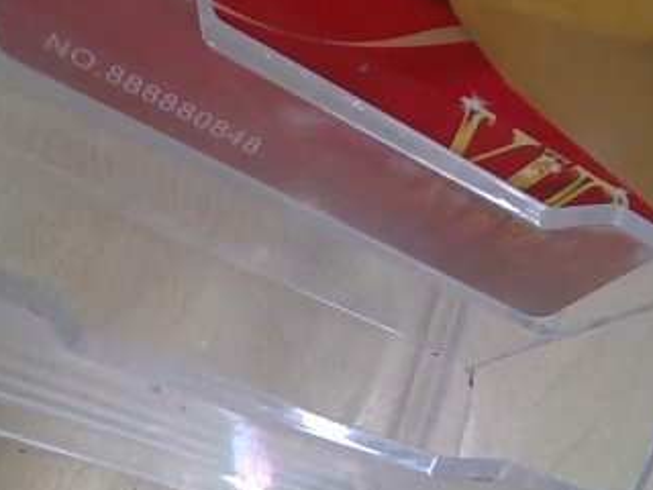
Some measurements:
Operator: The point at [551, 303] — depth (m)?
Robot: 0.119 m
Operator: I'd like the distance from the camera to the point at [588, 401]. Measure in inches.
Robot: 6.8 in
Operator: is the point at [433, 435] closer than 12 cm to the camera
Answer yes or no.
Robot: No
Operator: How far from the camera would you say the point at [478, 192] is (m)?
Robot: 0.102 m
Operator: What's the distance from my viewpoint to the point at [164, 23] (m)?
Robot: 0.086 m
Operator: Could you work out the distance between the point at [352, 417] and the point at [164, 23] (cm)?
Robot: 8.4 cm
